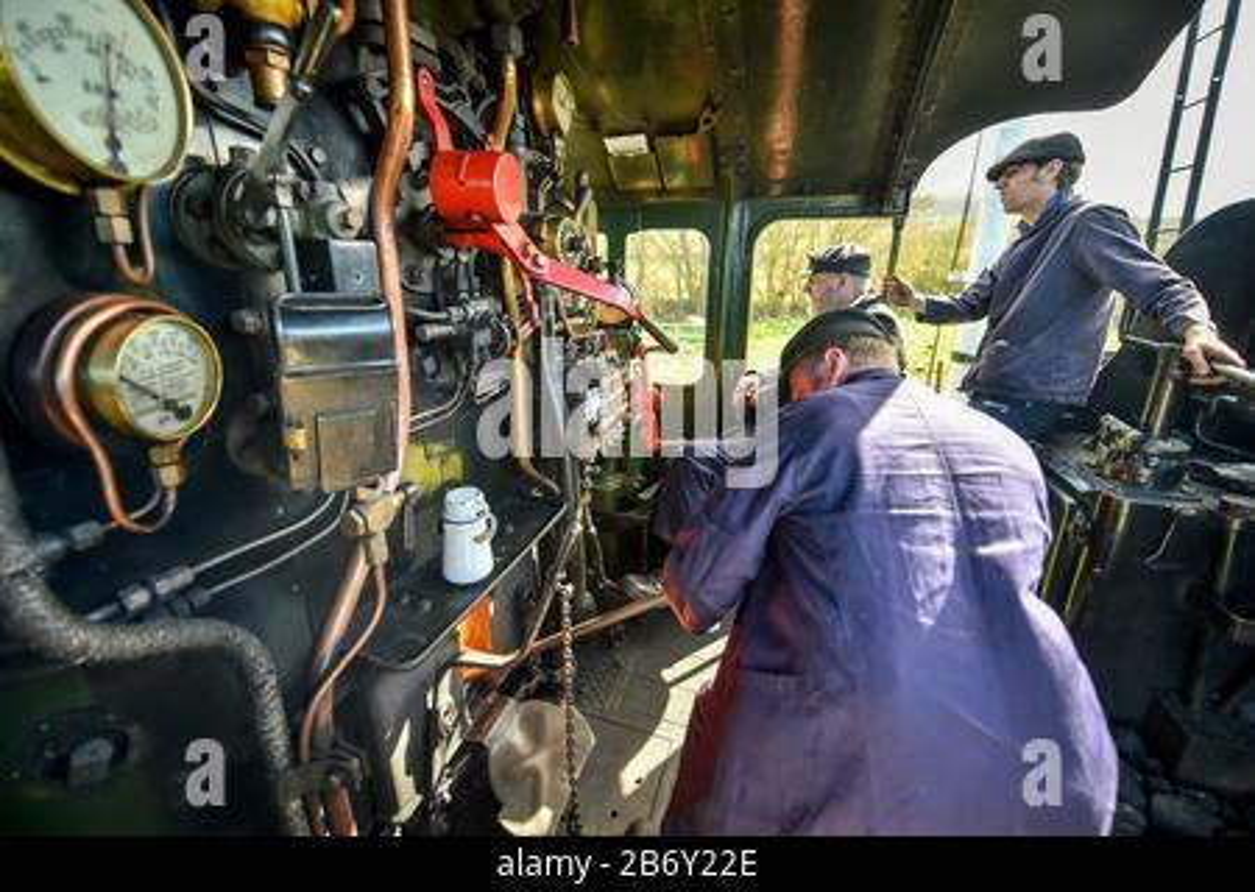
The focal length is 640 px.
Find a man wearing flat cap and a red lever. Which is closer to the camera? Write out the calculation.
Man wearing flat cap: pixel (882, 623), depth: about 87.8 cm
Red lever: pixel (497, 210), depth: about 102.2 cm
Depths: 87.8 < 102.2
Answer: man wearing flat cap
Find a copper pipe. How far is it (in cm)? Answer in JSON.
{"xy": [336, 675], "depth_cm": 91.6}
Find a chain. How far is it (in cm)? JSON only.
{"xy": [570, 714], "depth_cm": 123.5}
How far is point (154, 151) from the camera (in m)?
0.70
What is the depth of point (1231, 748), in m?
1.42
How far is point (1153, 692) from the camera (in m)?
1.56
